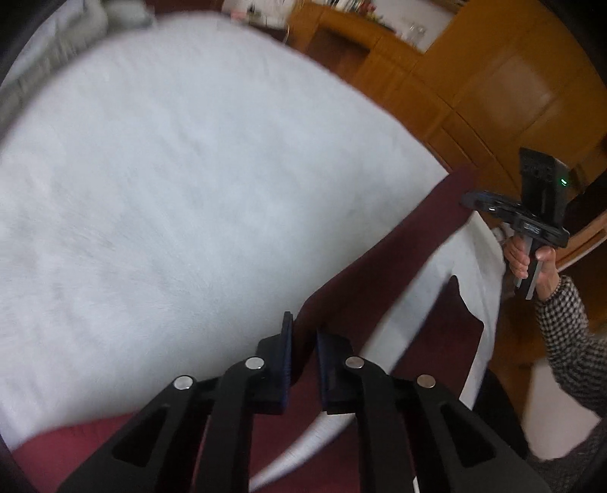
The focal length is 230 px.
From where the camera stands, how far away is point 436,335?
26.1 centimetres

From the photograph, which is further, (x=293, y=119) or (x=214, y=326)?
(x=293, y=119)

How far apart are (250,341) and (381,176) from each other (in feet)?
1.159

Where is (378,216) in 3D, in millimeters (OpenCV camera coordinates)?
(114, -59, 331)

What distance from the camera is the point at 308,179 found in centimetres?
31.4

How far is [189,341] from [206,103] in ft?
1.284

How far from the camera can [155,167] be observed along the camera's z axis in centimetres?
24.1

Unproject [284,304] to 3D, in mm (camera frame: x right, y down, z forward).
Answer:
(-17, 47, 223)

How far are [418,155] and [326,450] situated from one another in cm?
63.0

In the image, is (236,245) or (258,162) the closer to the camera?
(236,245)

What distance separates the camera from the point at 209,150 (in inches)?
11.10

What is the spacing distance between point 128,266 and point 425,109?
59.16 inches

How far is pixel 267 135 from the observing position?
1.095ft

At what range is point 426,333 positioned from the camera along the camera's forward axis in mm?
258

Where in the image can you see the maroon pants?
[398,258]

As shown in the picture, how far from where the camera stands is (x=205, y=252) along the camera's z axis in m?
0.220

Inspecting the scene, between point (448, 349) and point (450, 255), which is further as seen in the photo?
point (450, 255)

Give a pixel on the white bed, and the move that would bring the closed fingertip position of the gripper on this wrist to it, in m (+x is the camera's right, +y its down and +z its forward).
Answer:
(190, 171), offset (-0.141, -0.142, 0.126)

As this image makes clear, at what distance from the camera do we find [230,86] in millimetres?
380
